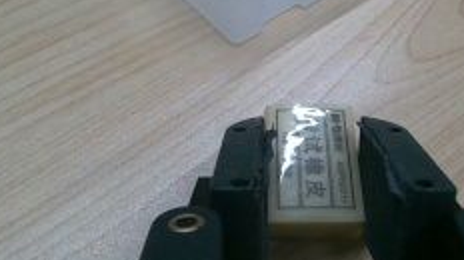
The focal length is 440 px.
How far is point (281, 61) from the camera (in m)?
0.138
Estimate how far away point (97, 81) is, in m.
0.132
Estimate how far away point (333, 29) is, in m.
0.146
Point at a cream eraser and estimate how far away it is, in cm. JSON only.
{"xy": [315, 203], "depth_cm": 8.5}
